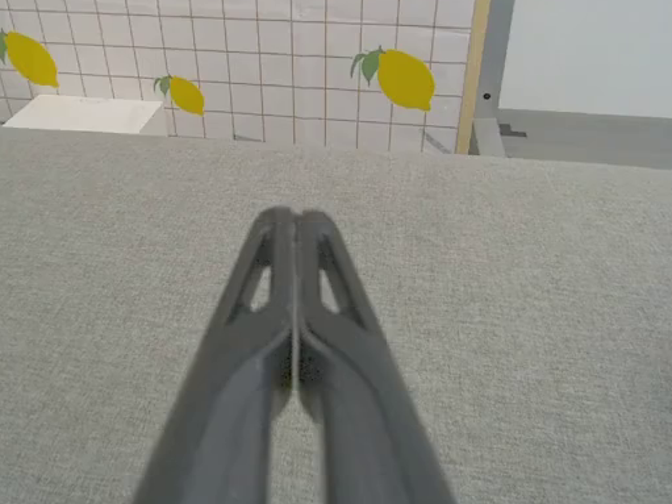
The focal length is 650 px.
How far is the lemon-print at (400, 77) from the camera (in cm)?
94.1
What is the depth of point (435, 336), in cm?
29.4
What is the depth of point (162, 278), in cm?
33.3
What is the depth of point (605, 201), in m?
0.395
